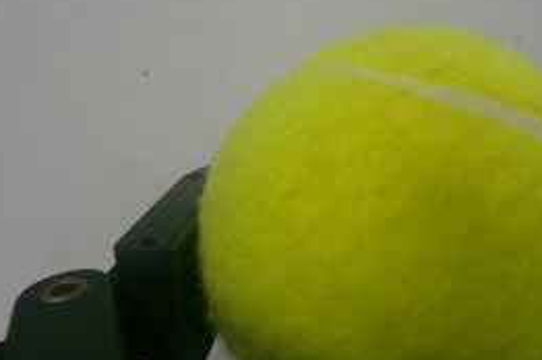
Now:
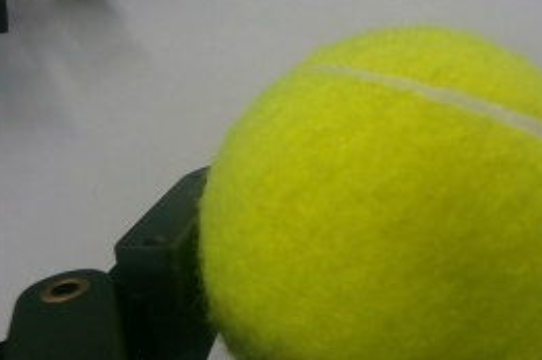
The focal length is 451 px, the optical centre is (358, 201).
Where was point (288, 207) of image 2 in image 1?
moved
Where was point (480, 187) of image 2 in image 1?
moved
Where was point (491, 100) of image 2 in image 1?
moved
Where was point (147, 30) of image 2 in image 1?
out of view
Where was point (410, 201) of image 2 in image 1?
moved
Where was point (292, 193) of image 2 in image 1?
moved
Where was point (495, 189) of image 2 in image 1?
moved
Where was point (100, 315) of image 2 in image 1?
on the gripper
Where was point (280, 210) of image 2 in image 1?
moved
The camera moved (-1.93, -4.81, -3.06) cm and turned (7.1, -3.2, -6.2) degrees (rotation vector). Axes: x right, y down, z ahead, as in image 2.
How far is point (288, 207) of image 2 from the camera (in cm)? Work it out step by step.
Match in image 1: it moved, so can't triangulate
Depth ≈ 5.8 cm
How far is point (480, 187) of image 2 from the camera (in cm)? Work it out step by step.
Match in image 1: it moved, so can't triangulate
Depth ≈ 5.5 cm
